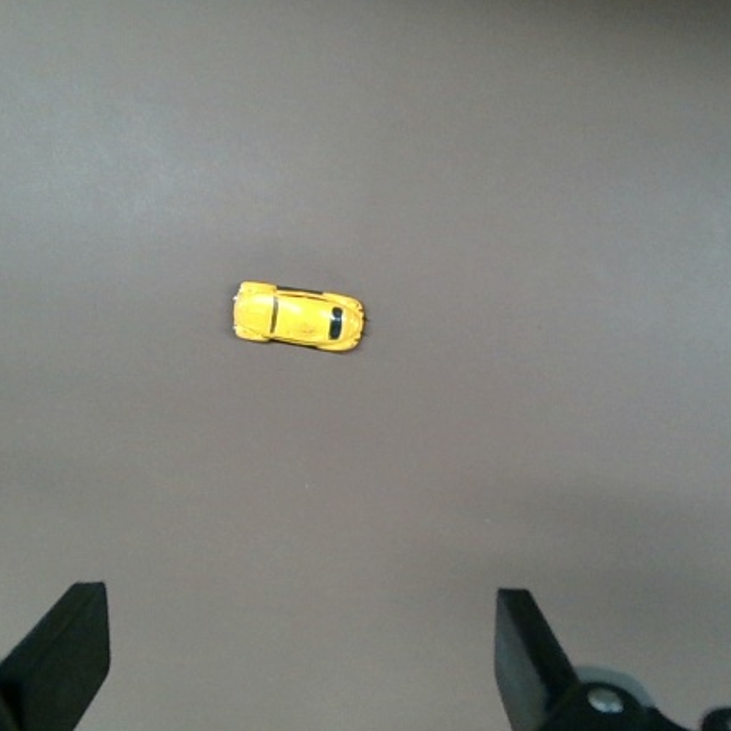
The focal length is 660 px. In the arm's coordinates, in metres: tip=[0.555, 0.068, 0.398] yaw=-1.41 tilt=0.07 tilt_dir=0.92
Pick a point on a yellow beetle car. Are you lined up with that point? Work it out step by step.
Yellow beetle car: at (318, 320)
Where the gripper would land: (356, 400)
Error right in the image ≈ -0.029 m
Error up in the image ≈ 0.069 m
Image right, in the arm's axes = (cos(yaw), sin(yaw)) = (cos(-1.41), sin(-1.41)) = (0.160, -0.987)
Image up, in the arm's axes = (-sin(yaw), cos(yaw)) = (0.987, 0.160)
Move = error right · image right + error up · image up = -0.029 · (0.160, -0.987) + 0.069 · (0.987, 0.160) = (0.063, 0.040) m
Target = tip + move = (0.555, 0.068) + (0.063, 0.040) = (0.618, 0.108) m
Length of the move = √(0.063² + 0.040²) = 0.075 m
Lined up (within 0.02 m)? 0.075 ≥ 0.02, so no
